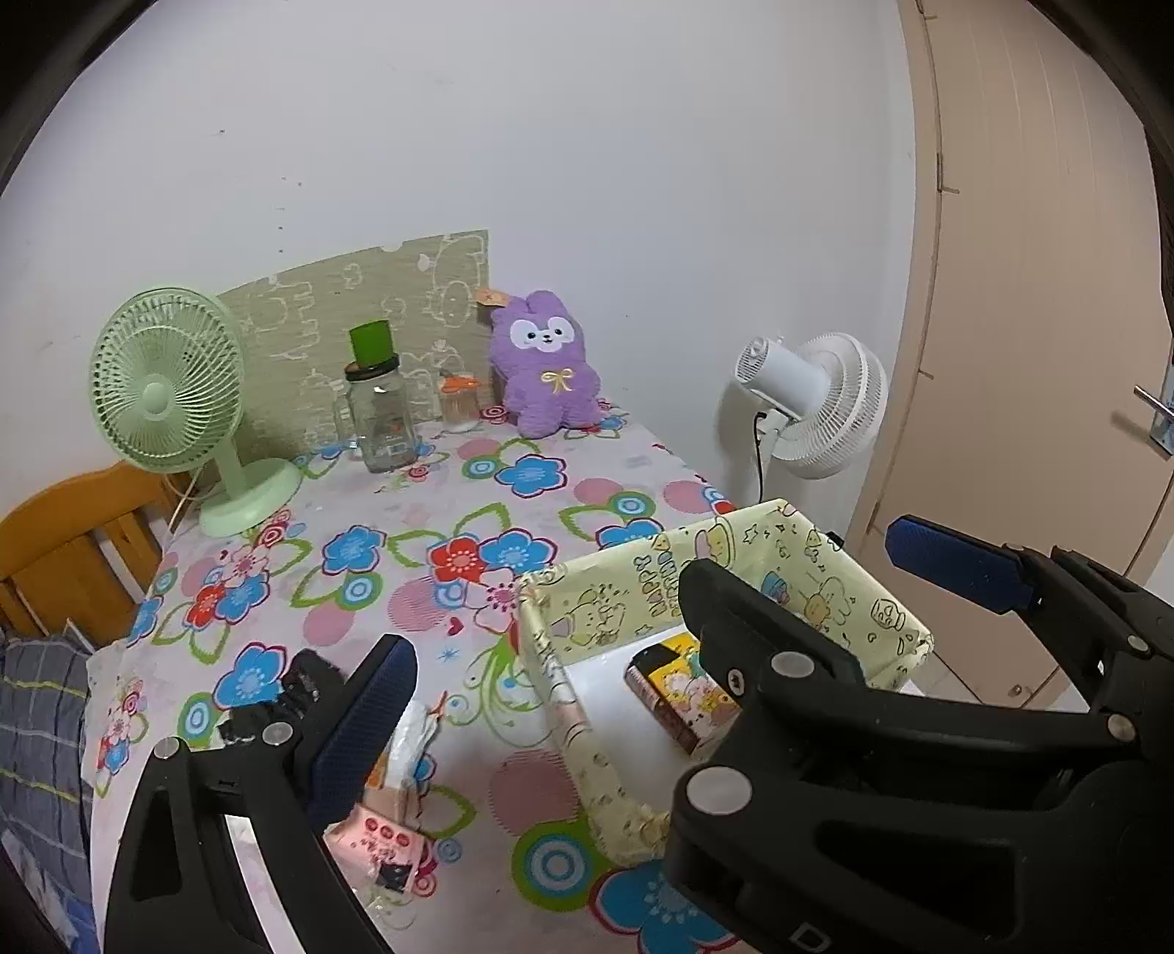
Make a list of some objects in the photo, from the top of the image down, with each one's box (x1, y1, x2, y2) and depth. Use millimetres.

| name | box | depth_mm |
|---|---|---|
| purple plush toy | [489, 291, 604, 439] | 577 |
| white electric fan | [734, 332, 888, 479] | 700 |
| clear cup | [437, 375, 481, 433] | 585 |
| pink snack packet | [324, 804, 425, 893] | 183 |

